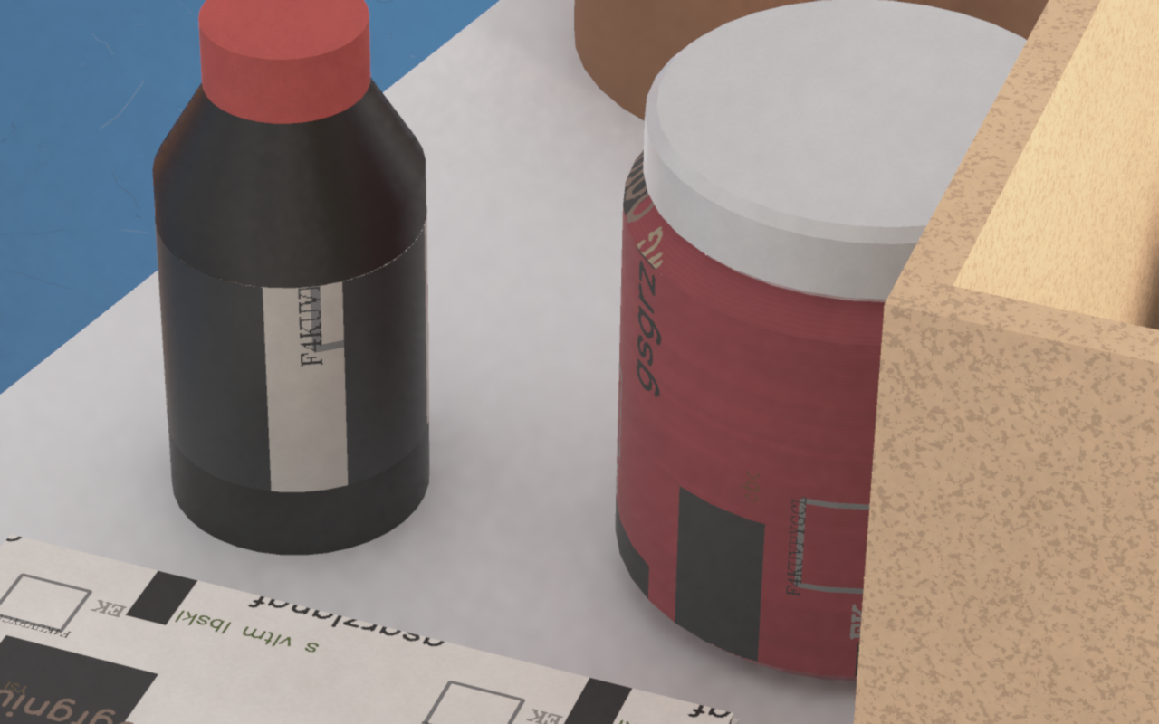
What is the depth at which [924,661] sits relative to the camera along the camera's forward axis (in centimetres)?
41.1

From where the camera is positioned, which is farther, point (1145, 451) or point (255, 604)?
point (255, 604)

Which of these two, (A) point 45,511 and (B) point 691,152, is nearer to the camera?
(B) point 691,152

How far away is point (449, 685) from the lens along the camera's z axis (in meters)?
0.641

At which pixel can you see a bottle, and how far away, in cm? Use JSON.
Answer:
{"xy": [293, 285], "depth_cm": 66.9}

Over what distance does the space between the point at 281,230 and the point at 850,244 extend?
10.6cm

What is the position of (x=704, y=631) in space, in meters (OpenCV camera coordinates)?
(0.022, 0.048, 0.675)

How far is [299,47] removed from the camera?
0.656 meters

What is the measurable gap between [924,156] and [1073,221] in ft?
0.610

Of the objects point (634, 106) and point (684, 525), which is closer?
point (684, 525)

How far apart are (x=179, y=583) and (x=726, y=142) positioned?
12.4 cm

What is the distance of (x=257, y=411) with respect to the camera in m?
0.685

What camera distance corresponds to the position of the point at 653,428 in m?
0.663

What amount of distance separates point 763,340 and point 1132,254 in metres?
0.135

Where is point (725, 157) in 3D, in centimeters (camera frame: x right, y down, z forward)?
(2.5, -3.5, 63.6)

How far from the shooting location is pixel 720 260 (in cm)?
63.4

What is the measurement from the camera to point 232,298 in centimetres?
67.2

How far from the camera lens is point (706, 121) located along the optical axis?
25.41 inches
